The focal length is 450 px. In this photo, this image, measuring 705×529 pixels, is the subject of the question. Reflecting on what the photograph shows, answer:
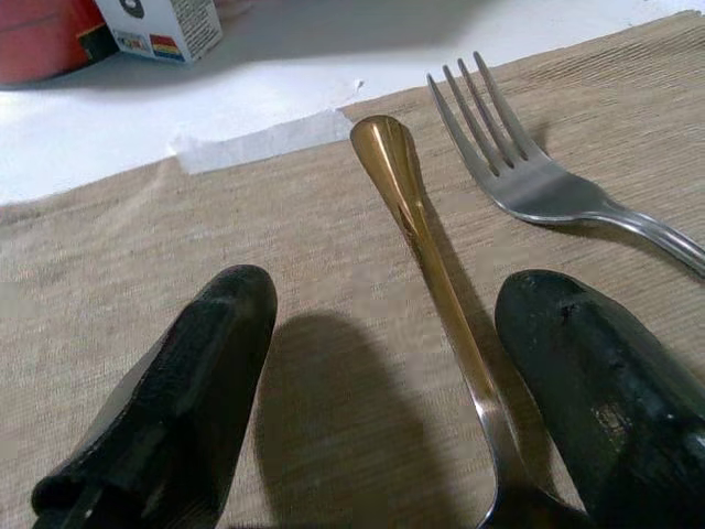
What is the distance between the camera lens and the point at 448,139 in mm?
147

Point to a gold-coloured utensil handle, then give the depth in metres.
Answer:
(425, 265), 0.115 metres

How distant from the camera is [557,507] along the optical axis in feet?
0.251

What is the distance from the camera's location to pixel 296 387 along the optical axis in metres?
0.098

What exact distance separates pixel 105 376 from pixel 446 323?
0.267 feet

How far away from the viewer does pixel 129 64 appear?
0.715ft

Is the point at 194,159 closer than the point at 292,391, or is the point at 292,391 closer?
the point at 292,391

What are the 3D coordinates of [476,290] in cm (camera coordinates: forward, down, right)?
(11.0, 0.8, 3.1)

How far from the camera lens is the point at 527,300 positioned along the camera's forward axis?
90 millimetres

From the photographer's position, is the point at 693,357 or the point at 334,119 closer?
the point at 693,357

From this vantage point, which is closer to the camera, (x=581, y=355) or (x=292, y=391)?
(x=581, y=355)

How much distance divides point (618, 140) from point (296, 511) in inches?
5.45

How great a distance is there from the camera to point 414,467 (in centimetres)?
8.5

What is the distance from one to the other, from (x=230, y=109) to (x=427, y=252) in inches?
4.30

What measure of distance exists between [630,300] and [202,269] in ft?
0.356

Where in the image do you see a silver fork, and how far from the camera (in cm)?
[529,176], 13.1 cm

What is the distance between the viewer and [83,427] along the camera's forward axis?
0.098m

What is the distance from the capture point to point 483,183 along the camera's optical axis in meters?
0.132

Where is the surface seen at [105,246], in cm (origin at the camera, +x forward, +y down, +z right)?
(13.3, -0.4, -7.4)
